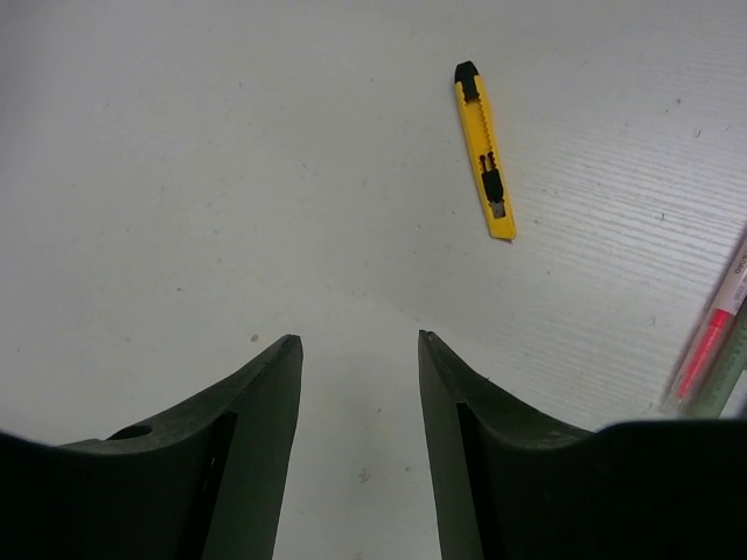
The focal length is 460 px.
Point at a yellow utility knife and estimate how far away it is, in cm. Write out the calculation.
Pixel: (473, 99)
Edges: (465, 62), (502, 238)
Apparent size = √((502 − 465)² + (238 − 62)²) = 180 px
Real size ≈ 10.2 cm
Depth = focal length × real size / apparent size = 460 × 10.2 / 180 = 26.1 cm
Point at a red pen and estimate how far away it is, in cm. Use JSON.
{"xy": [709, 338], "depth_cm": 21.4}
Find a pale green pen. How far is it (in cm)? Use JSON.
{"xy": [714, 393], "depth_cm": 21.0}
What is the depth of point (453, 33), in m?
0.27
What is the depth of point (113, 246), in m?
0.34
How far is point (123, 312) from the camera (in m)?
0.33
